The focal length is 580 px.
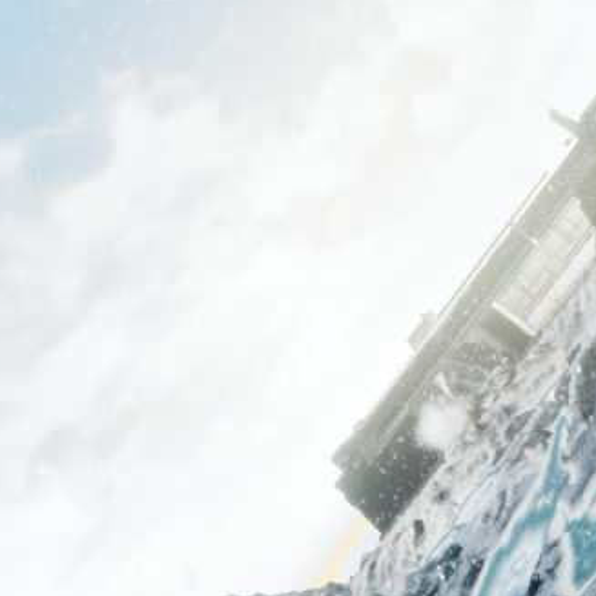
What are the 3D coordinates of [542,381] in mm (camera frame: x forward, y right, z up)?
(25921, 10971, -3538)

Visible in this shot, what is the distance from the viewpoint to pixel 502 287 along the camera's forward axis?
31.0 meters

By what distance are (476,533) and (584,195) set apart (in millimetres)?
17497

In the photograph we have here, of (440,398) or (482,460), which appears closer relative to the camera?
(482,460)

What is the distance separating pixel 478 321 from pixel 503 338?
156cm

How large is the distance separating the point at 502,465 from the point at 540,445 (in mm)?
5081

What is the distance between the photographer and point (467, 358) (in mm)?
38652

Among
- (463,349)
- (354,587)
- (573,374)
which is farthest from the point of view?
(463,349)

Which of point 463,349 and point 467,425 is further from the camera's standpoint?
point 463,349

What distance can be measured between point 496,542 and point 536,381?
392 inches

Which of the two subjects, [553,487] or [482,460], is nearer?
[553,487]

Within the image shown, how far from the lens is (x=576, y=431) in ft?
54.0

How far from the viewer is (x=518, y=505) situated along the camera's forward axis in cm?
1841

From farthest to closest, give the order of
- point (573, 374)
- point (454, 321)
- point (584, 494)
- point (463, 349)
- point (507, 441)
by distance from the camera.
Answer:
point (463, 349)
point (454, 321)
point (507, 441)
point (573, 374)
point (584, 494)

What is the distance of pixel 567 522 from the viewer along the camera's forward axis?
1449cm

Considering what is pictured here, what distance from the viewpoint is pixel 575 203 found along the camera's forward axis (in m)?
28.6

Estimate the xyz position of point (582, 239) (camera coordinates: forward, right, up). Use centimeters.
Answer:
(2877, 1481, 308)

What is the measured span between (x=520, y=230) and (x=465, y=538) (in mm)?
16340

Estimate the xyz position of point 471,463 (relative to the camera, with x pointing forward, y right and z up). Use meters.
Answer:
(27.29, 8.00, -7.19)

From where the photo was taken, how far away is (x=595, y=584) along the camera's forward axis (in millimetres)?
10662

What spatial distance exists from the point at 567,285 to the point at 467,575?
664 inches

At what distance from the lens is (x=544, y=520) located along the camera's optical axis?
16.3 metres

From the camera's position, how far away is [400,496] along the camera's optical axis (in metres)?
34.4
